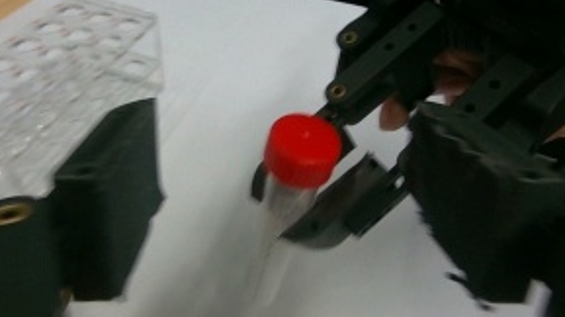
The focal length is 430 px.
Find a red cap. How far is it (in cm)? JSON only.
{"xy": [304, 149], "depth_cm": 11.7}
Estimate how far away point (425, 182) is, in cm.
9.0
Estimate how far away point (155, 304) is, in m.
0.235
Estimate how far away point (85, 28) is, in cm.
30.2
